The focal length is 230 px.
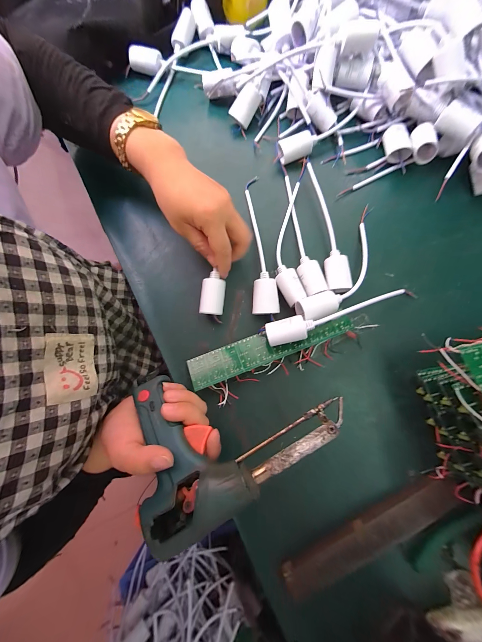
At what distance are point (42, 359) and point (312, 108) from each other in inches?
17.29

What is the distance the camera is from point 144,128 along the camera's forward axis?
24.2cm

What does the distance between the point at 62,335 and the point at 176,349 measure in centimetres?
11.6

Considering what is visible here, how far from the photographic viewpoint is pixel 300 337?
0.848ft

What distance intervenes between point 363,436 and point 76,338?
0.327 meters

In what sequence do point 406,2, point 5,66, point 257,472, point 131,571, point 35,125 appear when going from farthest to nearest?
point 131,571, point 406,2, point 35,125, point 5,66, point 257,472

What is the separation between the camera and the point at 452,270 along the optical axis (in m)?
0.309

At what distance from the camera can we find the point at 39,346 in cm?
18.9

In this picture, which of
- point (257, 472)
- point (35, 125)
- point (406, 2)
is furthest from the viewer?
point (406, 2)

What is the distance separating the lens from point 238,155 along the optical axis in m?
0.354

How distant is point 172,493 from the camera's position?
0.597 feet

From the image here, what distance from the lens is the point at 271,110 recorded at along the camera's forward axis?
359 mm

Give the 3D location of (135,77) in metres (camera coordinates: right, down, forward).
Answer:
(-0.168, -0.388, 0.370)

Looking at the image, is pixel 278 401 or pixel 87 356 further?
pixel 278 401

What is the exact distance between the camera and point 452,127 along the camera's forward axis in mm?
297

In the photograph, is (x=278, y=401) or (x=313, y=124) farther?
(x=313, y=124)

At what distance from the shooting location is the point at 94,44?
34.3 centimetres

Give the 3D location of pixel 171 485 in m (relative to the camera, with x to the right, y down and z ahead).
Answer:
(-0.056, 0.132, 0.186)

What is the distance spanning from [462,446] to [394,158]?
14.58 inches

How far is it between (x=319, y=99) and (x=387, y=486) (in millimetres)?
496

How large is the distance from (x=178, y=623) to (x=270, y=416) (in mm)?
467

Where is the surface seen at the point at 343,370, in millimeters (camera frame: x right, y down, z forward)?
(126, 62, 287)

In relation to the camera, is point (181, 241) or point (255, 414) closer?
point (255, 414)
